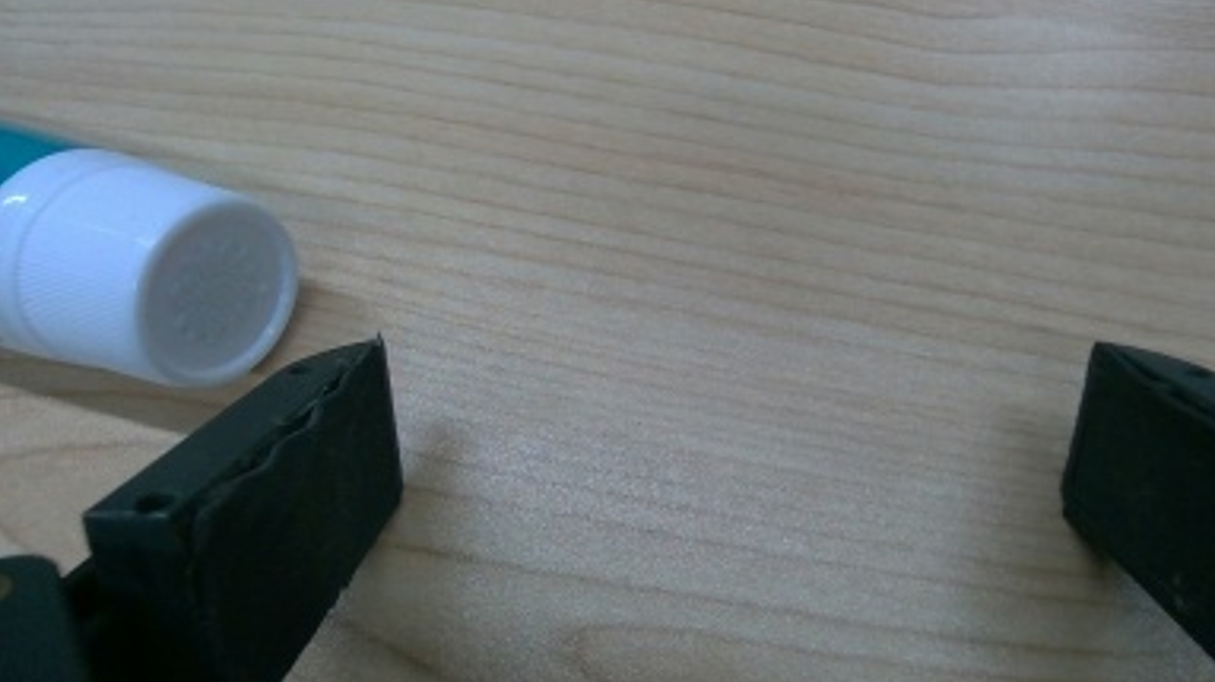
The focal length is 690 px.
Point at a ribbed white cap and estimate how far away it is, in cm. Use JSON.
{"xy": [147, 271], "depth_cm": 8.4}
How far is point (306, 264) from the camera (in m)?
0.11
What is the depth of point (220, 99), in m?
0.13
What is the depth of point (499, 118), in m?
0.13
